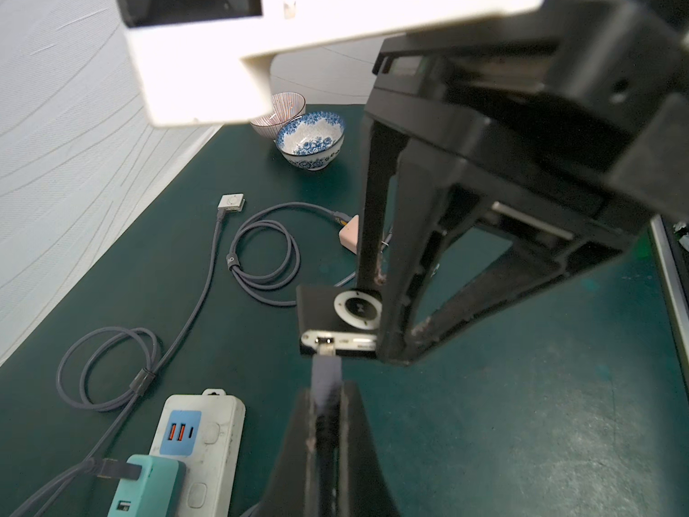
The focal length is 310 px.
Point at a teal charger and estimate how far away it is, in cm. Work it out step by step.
Pixel: (146, 497)
Endpoints: (118, 482), (178, 497)
Size in pixels = √((178 - 118)² + (497 - 482)²) = 62 px
Physical size ≈ 4.9 cm
Distance = focal length · physical size / size in pixels = 310 · 4.9 / 62 = 24.5 cm
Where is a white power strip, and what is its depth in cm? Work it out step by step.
Pixel: (197, 436)
Endpoints: (151, 445), (236, 459)
Size in pixels = √((236 - 151)² + (459 - 445)²) = 86 px
Physical size ≈ 8.2 cm
Distance = focal length · physical size / size in pixels = 310 · 8.2 / 86 = 29.6 cm
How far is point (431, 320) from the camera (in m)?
0.118
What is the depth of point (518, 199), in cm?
6.9
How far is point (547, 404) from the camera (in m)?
0.261
